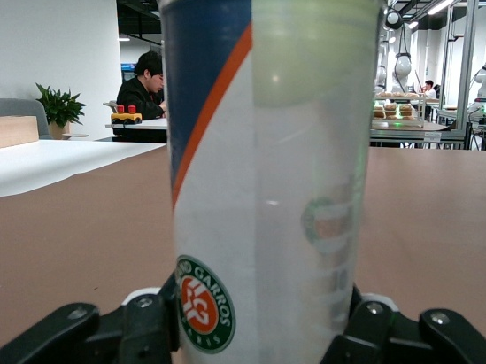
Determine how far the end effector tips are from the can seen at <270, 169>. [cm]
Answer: Approximately 10.0 centimeters.
